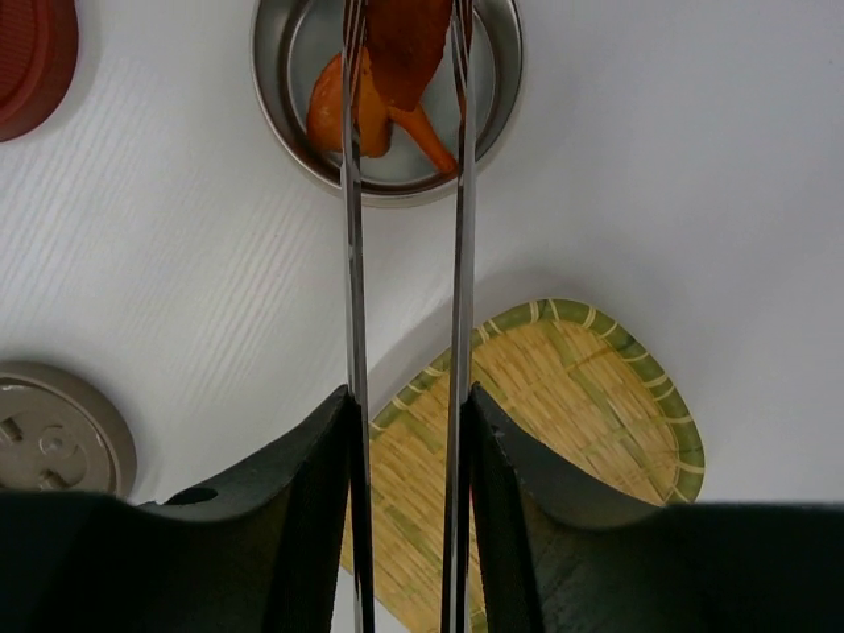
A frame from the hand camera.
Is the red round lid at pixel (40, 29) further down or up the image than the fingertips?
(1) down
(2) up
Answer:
2
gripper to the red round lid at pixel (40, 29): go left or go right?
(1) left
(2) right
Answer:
1
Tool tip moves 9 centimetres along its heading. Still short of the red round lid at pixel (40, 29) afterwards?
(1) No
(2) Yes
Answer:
2
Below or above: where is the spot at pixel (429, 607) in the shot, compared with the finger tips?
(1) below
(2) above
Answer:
1
